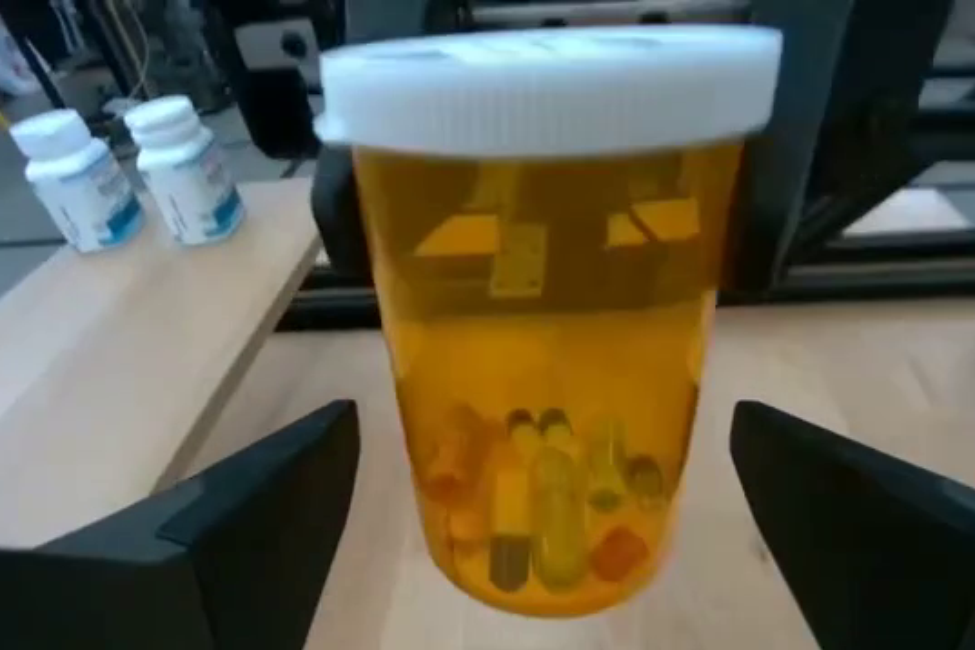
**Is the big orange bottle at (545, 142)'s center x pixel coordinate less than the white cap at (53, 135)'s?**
No.

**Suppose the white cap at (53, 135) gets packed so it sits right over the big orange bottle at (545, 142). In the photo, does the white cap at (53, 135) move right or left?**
Right.

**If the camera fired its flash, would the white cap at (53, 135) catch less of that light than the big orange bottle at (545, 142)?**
Yes.

